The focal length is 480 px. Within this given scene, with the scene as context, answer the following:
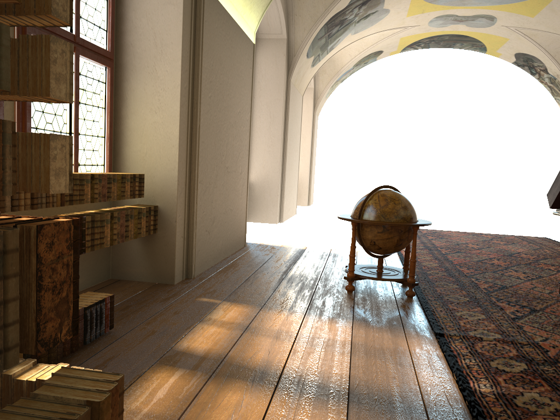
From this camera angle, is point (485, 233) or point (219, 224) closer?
point (219, 224)

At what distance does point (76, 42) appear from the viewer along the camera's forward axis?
528 cm

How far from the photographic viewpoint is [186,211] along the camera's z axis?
664 cm

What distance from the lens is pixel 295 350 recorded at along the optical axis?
4.27 metres

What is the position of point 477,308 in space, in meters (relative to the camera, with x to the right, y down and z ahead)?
(2.41, 1.08, 5.91)

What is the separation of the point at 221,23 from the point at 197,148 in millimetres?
2087

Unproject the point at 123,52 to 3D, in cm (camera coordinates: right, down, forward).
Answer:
(-200, -214, 620)

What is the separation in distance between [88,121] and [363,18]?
1229 centimetres

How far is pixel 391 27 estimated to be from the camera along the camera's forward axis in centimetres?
1791

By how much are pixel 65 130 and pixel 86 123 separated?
42 centimetres

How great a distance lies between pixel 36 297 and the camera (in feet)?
6.87

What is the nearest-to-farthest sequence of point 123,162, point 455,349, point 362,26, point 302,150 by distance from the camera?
point 455,349 → point 123,162 → point 362,26 → point 302,150

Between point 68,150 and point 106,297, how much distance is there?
7.88ft

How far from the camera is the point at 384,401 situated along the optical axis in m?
3.40

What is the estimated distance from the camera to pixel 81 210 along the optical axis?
18.8ft

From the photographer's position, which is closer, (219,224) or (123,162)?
(123,162)

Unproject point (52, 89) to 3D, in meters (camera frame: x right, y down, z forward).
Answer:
(-0.99, -0.56, 2.11)

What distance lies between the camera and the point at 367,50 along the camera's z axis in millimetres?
19982

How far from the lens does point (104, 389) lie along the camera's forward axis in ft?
7.07

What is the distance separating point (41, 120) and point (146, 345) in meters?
2.53

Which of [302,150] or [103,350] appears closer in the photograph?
[103,350]

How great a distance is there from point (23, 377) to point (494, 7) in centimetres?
1826

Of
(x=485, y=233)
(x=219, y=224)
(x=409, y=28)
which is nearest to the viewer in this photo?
(x=219, y=224)
